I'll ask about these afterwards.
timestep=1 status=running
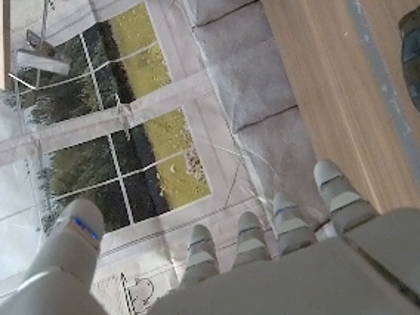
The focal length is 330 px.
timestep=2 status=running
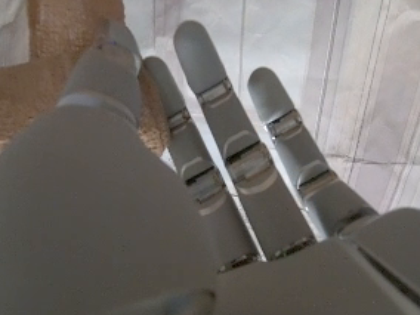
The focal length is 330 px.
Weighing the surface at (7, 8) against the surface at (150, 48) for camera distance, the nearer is the surface at (150, 48).
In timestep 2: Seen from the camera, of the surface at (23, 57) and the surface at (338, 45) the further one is the surface at (23, 57).
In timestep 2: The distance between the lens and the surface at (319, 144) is 43.4 centimetres.
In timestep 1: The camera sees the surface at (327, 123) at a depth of 41.1 centimetres.
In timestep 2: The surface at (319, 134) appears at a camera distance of 42.7 centimetres.
